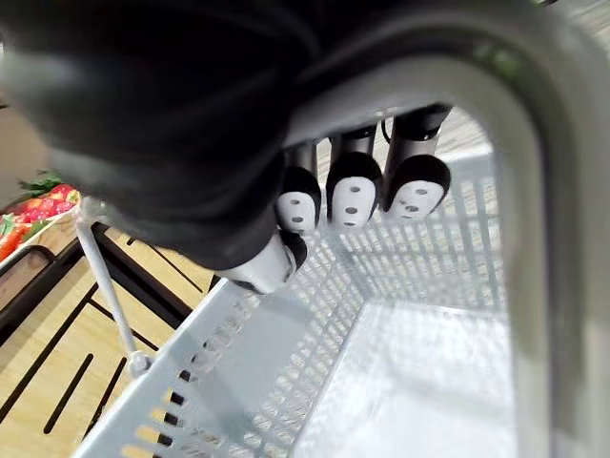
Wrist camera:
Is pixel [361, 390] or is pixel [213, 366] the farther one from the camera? pixel [361, 390]
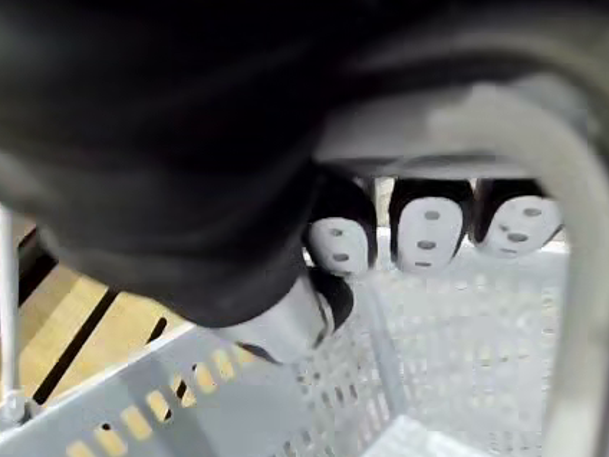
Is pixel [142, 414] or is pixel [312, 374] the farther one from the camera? pixel [312, 374]
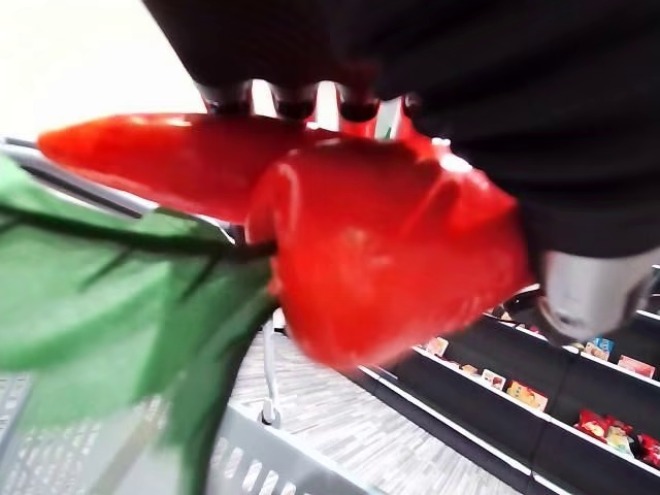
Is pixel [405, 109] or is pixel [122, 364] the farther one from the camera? pixel [122, 364]
